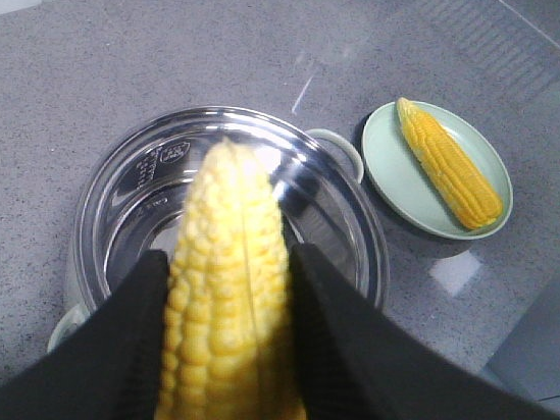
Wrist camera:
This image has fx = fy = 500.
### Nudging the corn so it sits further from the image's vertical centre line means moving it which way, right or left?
right

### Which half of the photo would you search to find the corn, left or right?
right

